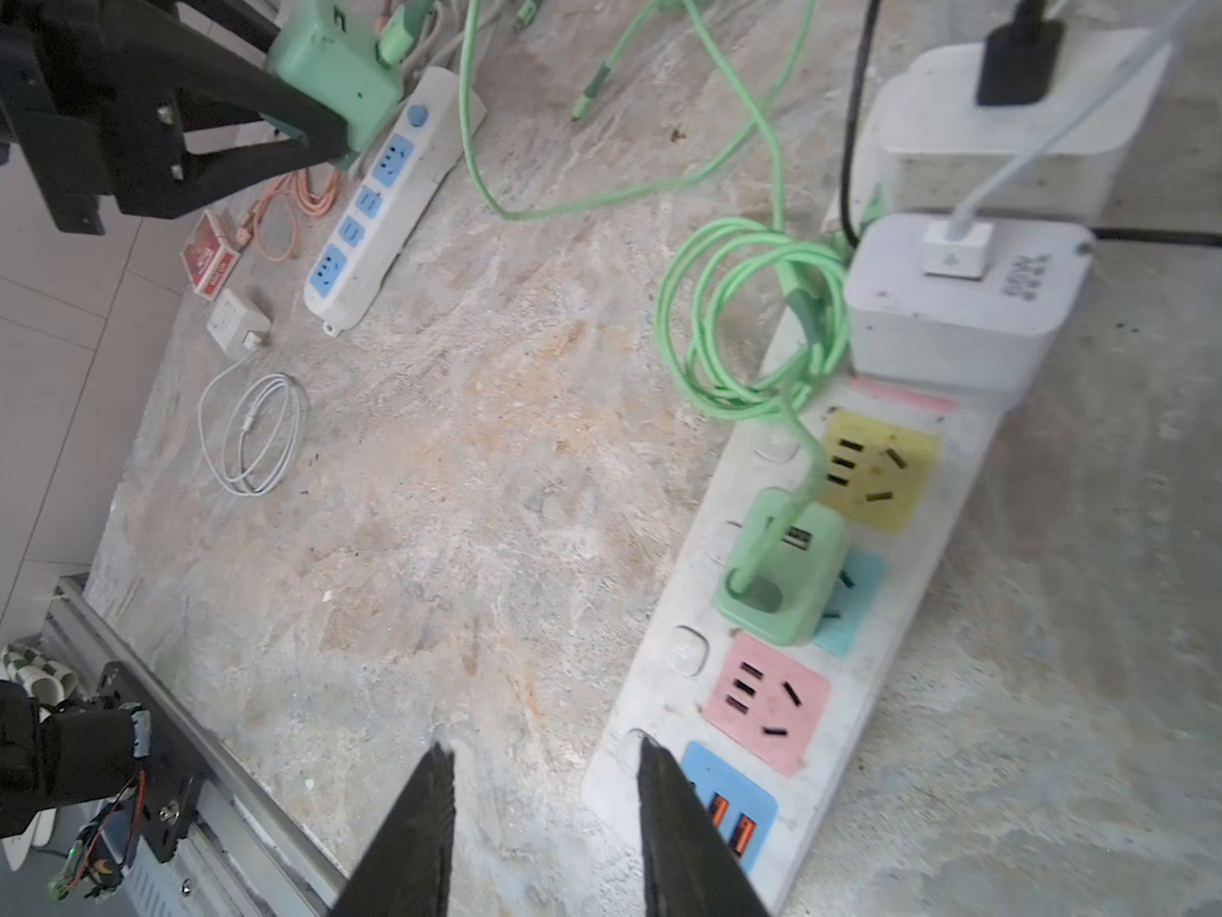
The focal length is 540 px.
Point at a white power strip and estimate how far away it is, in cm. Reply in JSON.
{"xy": [420, 154], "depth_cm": 39.4}
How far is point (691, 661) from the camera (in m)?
0.213
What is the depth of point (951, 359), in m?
0.158
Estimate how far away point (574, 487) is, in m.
0.294
